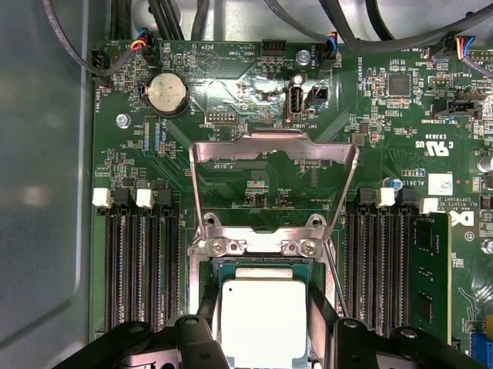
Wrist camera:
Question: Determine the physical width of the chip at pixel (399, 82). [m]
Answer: approximately 0.01 m

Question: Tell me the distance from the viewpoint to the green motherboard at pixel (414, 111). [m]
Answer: approximately 0.16 m

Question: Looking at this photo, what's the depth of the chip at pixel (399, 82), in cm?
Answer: approximately 16 cm

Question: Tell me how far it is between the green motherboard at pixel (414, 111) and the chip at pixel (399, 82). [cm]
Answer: approximately 2 cm

